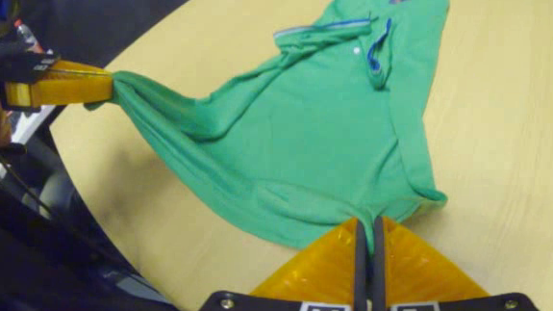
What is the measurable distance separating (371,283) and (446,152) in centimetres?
22.3

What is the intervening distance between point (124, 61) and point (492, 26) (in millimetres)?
761

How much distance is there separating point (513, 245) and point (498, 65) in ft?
0.84

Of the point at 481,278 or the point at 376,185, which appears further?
the point at 376,185

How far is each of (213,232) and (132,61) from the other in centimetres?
51.5

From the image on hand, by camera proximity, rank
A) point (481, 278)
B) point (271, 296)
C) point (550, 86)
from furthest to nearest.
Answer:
point (550, 86)
point (481, 278)
point (271, 296)

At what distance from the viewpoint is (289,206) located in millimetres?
281

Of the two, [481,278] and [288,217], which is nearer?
[481,278]

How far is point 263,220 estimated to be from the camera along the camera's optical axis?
11.48 inches

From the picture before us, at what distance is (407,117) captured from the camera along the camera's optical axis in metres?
0.30

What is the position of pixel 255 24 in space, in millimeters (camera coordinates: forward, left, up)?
(533, 51, 272)

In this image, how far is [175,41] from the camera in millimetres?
603

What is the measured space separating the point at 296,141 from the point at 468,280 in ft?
0.89

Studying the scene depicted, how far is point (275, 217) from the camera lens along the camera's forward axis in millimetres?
289

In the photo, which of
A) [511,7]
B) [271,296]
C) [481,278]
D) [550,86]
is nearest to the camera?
[271,296]

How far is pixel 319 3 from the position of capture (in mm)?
514

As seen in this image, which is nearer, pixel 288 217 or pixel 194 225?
pixel 288 217

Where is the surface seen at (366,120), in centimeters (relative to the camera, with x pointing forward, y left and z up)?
(32.4, -9.9, 4.2)

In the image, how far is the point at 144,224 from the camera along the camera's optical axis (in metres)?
0.36

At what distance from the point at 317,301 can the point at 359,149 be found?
0.24 metres

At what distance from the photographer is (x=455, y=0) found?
39.9 centimetres

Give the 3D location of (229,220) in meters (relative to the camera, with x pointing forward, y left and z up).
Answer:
(0.307, 0.050, -0.075)

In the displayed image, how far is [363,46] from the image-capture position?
1.263 ft
